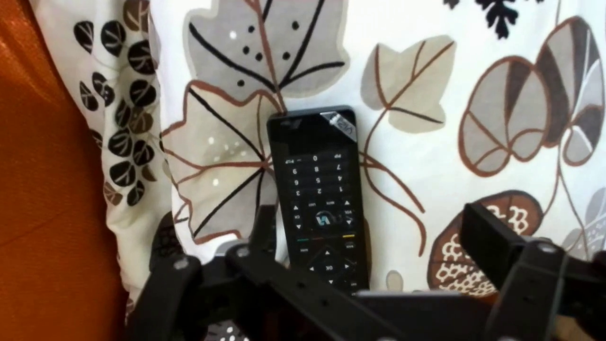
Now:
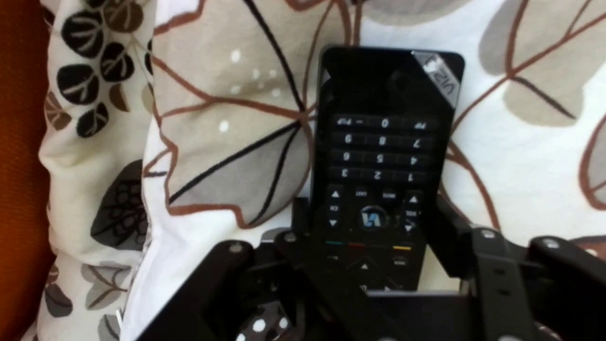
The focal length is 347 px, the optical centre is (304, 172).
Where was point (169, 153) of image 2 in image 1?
[187, 205]
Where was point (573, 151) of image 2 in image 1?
[451, 143]
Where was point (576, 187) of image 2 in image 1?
[463, 166]
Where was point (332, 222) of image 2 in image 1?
[298, 226]
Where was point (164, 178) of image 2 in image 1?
[187, 221]
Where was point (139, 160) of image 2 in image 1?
[170, 212]
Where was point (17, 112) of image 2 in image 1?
[89, 200]
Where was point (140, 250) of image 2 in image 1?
hidden
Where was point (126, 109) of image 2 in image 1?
[154, 179]
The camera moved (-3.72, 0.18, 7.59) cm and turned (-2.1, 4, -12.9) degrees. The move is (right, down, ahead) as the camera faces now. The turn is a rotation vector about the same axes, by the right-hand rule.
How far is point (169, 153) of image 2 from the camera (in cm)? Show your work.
Match in image 1: (187, 205)
Lens distortion: small
With the camera's turn undone = (187, 205) rotated by (2.1, -4, 12.9) degrees = (157, 163)
Disparity in x = 157 - 169 = -12 px
Pixels from centre = 157 - 304 = -147 px
Depth = (focal length * move right - pixels from centre * move ahead) / disparity = (347 * (-3.72) - (-147) * 7.59) / (-12) = (-1290.84 - (-1115.73)) / (-12) = -175.11 / (-12) = 14.6 cm
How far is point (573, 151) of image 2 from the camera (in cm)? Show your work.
Match in image 1: (451, 143)
Lens distortion: small
With the camera's turn undone = (451, 143) rotated by (2.1, -4, 12.9) degrees = (428, 161)
Disparity in x = 428 - 573 = -145 px
Pixels from centre = 428 - 304 = 124 px
Depth = (focal length * move right - pixels from centre * move ahead) / disparity = (347 * (-3.72) - 124 * 7.59) / (-145) = (-1290.84 - 941.16) / (-145) = -2232 / (-145) = 15.4 cm
